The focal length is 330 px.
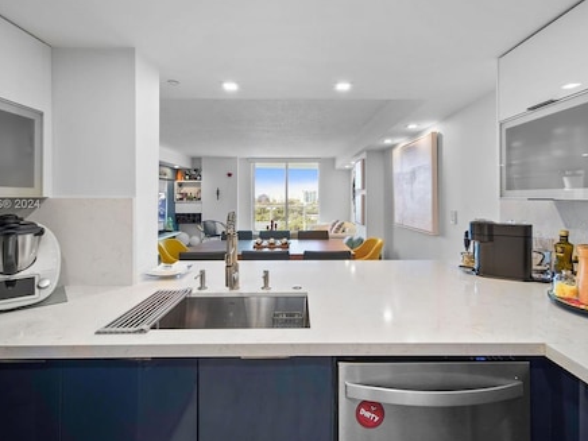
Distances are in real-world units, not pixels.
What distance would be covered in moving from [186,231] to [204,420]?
315 inches

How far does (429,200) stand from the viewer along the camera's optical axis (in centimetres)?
382

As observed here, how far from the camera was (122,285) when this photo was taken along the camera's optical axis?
1.74 meters

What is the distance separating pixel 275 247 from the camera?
4.32 metres

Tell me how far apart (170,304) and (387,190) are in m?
4.83

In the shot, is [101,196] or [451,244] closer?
[101,196]

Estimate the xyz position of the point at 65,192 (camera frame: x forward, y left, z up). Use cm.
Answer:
(177, 123, 16)

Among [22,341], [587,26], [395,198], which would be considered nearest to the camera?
[22,341]

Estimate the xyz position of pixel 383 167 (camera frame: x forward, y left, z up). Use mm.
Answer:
(5692, -1596, 946)

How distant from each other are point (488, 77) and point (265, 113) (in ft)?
8.61

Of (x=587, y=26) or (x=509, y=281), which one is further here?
(x=509, y=281)

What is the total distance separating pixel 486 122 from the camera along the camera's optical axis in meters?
2.72

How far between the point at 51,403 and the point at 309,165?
7.96 meters

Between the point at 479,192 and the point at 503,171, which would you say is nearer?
the point at 503,171

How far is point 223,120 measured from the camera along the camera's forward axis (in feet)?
14.9

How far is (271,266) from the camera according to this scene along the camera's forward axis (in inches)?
87.8

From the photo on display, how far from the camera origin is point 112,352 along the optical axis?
1047mm

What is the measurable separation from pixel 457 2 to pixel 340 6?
506mm

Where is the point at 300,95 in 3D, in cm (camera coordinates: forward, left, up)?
(249, -5, 98)

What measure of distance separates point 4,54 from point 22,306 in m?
1.11

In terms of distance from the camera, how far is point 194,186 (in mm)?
8546

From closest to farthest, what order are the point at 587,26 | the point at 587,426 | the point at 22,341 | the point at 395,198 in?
the point at 587,426
the point at 22,341
the point at 587,26
the point at 395,198

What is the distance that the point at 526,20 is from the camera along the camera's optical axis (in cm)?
148
